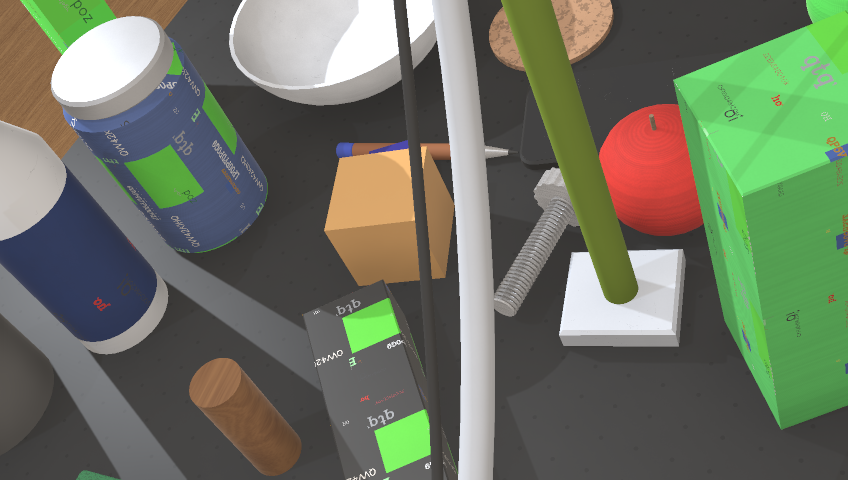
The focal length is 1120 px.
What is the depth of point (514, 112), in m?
0.730
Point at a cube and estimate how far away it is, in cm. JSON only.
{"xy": [387, 217], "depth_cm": 63.1}
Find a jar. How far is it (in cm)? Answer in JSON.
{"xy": [160, 133], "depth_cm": 65.7}
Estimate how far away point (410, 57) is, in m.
0.327
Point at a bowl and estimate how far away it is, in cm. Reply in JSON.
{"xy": [326, 46], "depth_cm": 82.9}
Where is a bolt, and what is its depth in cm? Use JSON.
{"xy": [537, 243], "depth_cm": 62.3}
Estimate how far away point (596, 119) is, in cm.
69.1
